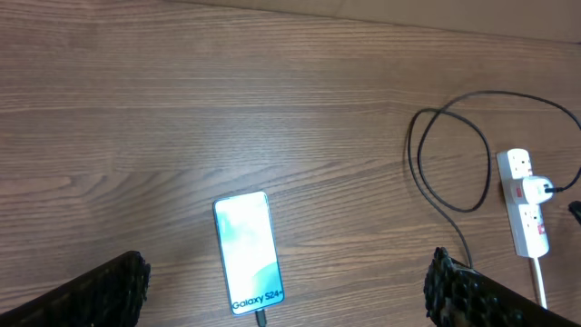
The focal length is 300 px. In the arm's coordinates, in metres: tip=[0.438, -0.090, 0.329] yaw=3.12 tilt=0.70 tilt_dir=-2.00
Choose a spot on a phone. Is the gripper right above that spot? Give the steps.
Phone: pixel (241, 212)
Going straight down, the gripper lands at: (213, 227)
Error right in the picture ≈ 0.035 m
Error up in the picture ≈ 0.022 m
Picture right, in the arm's axes = (cos(yaw), sin(yaw)) = (cos(3.12), sin(3.12)) = (-1.000, 0.022)
Picture up, in the arm's axes = (-sin(yaw), cos(yaw)) = (-0.022, -1.000)
Move = error right × picture right + error up × picture up = 0.035 × (-1.000, 0.022) + 0.022 × (-0.022, -1.000) = (-0.035, -0.021) m
Target = tip + move = (0.438, -0.090) + (-0.035, -0.021) = (0.403, -0.111) m
Length of the move = √((-0.035)² + (-0.021)²) = 0.041 m
Lined up (within 0.02 m)? 0.041 ≥ 0.02, so no
